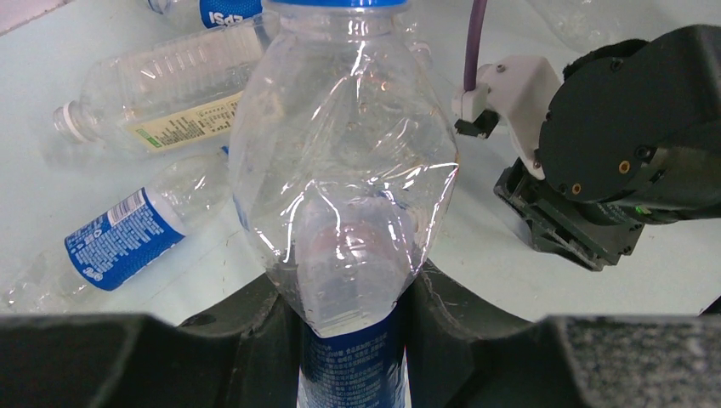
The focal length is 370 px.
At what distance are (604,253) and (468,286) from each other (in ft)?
0.389

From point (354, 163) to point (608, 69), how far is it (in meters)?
0.126

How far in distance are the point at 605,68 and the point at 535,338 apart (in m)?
0.153

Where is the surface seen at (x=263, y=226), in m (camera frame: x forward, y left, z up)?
(0.081, 0.022, -0.005)

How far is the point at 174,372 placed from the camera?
0.148ft

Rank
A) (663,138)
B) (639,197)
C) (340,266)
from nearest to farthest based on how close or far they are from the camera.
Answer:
1. (340,266)
2. (663,138)
3. (639,197)

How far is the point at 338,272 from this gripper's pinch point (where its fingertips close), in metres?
0.064

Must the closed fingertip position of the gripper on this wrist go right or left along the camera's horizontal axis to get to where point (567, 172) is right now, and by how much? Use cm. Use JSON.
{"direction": "right", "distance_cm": 9.5}

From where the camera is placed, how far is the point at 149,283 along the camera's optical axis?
0.342m

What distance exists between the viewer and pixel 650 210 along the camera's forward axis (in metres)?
0.198

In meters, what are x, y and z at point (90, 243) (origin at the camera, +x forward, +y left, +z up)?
(0.299, 0.225, -0.032)

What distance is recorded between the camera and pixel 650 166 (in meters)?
0.144

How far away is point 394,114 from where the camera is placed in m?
0.089

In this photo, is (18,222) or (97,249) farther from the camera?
(18,222)

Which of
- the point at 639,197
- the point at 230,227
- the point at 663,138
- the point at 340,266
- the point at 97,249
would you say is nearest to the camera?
the point at 340,266

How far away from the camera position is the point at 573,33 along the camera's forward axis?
16.59 inches

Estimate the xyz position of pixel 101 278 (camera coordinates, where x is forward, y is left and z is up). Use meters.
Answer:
(0.299, 0.216, -0.061)

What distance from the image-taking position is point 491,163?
37.3cm

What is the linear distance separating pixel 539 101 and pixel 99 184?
415mm

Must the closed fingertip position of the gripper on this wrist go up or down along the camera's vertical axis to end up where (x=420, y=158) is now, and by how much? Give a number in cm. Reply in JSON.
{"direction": "up", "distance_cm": 3.0}

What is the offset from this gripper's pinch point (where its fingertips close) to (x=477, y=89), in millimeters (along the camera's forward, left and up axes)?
(78, -74, 90)

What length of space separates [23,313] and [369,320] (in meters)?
0.394

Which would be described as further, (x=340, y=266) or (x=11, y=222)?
(x=11, y=222)

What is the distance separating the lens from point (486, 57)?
1.365ft

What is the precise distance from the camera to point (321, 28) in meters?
0.074

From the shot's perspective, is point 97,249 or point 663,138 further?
point 97,249

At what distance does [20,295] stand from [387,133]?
0.414 meters
